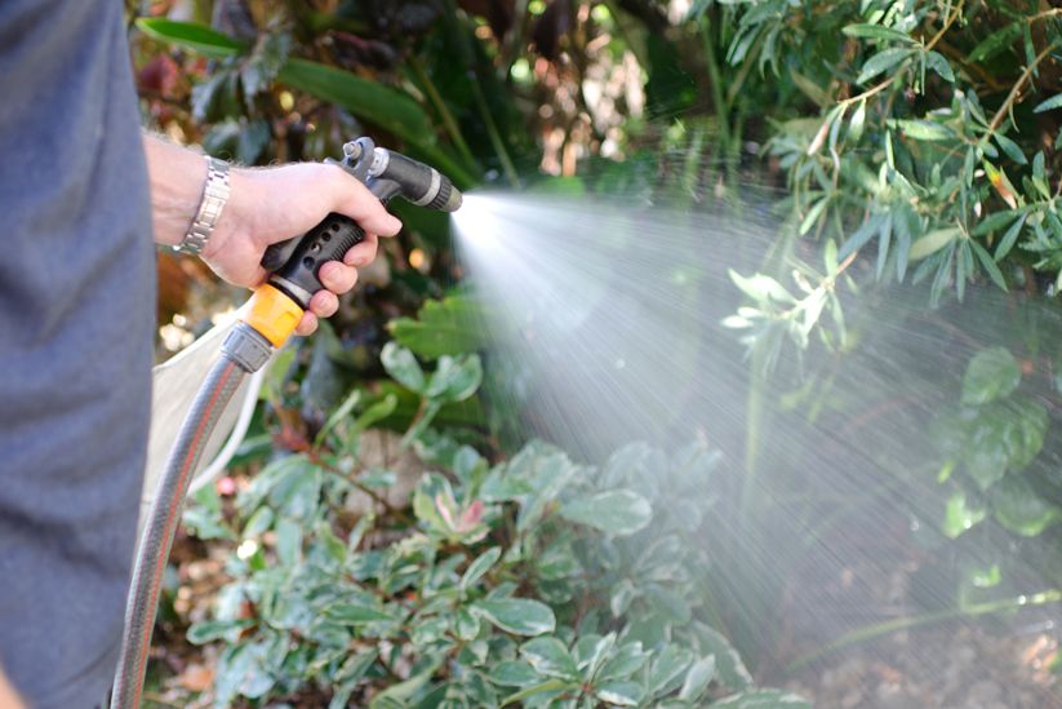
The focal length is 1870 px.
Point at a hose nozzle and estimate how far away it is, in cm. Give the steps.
Location: (399, 176)
Edge pixels: (343, 149), (462, 203)
Apparent size = √((462 - 343)² + (203 - 149)²) = 131 px
True size ≈ 8.7 cm
Distance = focal length × true size / apparent size = 1870 × 8.7 / 131 = 124.2 cm
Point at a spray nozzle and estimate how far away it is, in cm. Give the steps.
Location: (383, 187)
Edge pixels: (267, 270), (422, 164)
Apparent size = √((422 - 267)² + (270 - 164)²) = 188 px
True size ≈ 12.5 cm
Distance = focal length × true size / apparent size = 1870 × 12.5 / 188 = 124.3 cm
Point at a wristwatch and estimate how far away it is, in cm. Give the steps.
Location: (208, 208)
Edge pixels: (191, 255), (225, 162)
Apparent size = √((225 - 191)² + (255 - 162)²) = 99 px
True size ≈ 6.4 cm
Distance = focal length × true size / apparent size = 1870 × 6.4 / 99 = 120.9 cm
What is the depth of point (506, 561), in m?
1.51
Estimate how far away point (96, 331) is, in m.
0.92
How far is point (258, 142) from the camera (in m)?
1.82
